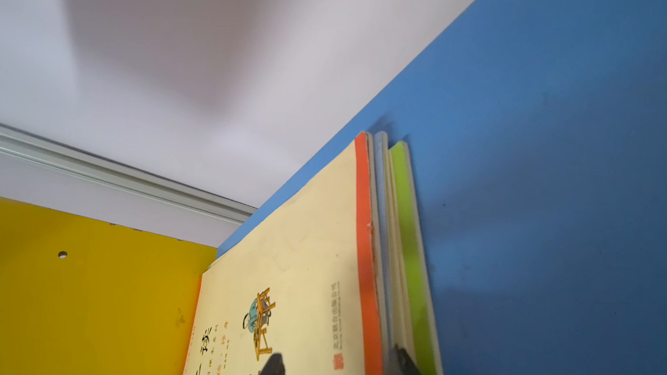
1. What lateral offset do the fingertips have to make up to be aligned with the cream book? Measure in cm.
left 2.5 cm
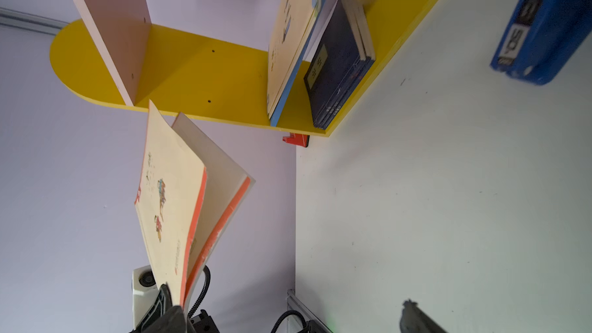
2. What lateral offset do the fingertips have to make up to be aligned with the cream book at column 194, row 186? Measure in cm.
left 6.4 cm
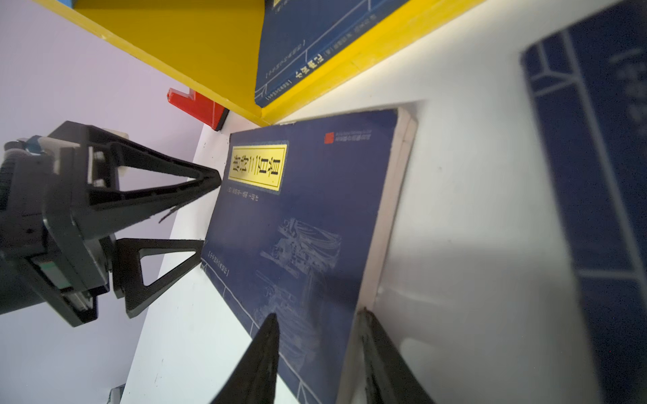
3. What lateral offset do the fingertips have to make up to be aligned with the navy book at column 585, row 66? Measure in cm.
right 7.0 cm
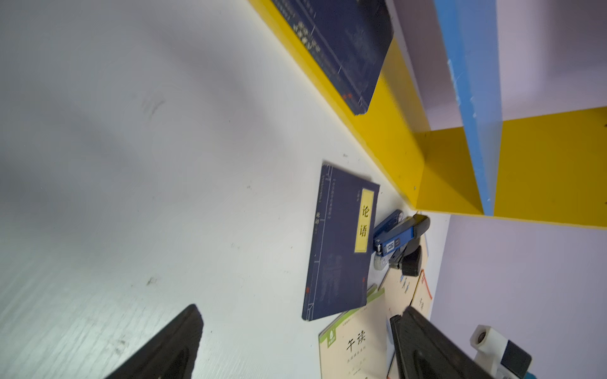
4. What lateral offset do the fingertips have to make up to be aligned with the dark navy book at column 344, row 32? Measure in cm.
right 5.2 cm
